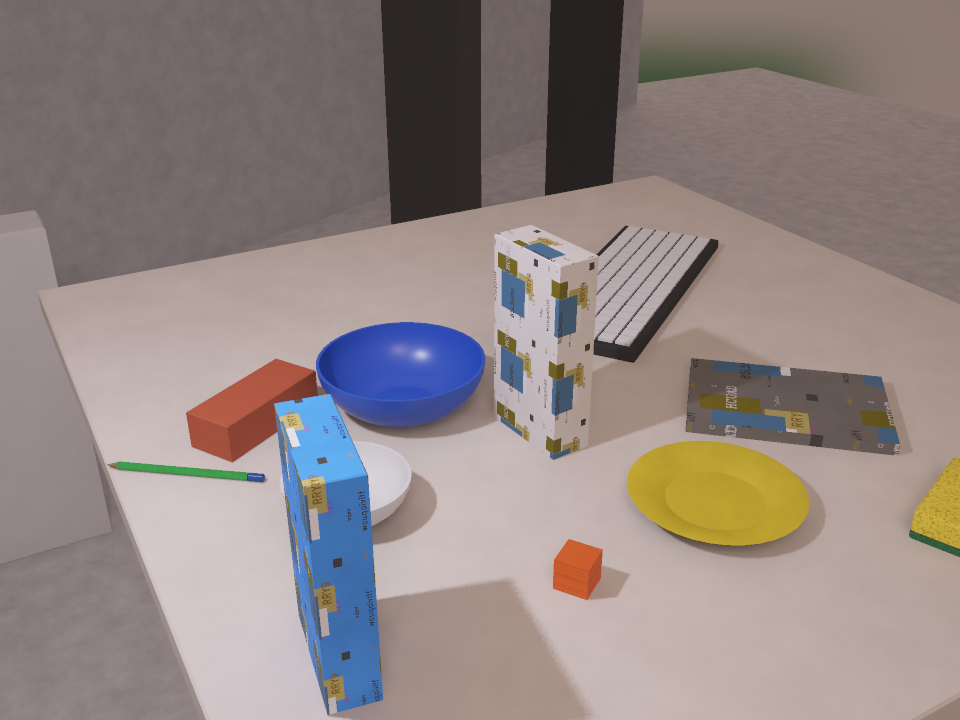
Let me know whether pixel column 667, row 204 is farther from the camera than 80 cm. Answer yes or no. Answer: Yes.
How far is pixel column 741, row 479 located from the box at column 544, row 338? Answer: Approximately 20.6 cm.
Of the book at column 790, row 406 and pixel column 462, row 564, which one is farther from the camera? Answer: The book at column 790, row 406.
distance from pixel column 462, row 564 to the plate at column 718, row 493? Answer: Approximately 22.8 cm.
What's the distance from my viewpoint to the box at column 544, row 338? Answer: Approximately 83.0 cm.
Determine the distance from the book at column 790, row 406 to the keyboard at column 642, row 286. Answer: Approximately 28.9 cm.
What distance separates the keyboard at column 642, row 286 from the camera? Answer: Approximately 116.7 cm.
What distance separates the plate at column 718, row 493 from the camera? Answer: Approximately 82.0 cm.
